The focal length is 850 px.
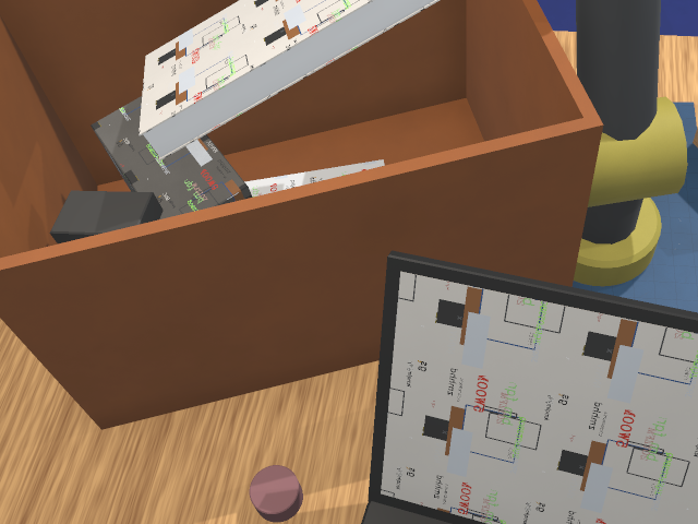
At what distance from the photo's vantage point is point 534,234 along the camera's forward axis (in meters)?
0.576

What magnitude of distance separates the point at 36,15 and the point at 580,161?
420 mm

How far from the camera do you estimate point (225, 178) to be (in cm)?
60.5

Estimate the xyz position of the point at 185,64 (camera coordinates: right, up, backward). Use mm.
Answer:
(-113, 137, -591)

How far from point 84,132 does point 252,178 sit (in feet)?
0.502

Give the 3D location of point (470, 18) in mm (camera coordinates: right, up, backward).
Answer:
(104, 208, -722)

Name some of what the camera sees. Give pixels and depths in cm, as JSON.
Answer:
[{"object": "cylinder", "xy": [276, 493], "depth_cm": 60.2}, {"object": "block", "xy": [104, 213], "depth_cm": 57.7}]

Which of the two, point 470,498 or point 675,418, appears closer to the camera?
point 675,418

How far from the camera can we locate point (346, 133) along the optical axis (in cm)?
81.0

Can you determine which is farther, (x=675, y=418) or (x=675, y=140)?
(x=675, y=140)

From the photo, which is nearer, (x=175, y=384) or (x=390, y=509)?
(x=390, y=509)

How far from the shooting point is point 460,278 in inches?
19.55

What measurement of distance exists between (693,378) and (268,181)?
420 millimetres

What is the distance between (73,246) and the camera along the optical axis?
492mm

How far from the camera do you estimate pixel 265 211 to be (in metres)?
0.496

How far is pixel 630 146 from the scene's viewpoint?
585mm

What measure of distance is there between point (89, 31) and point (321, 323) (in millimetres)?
296

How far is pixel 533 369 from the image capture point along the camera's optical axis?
1.664 ft
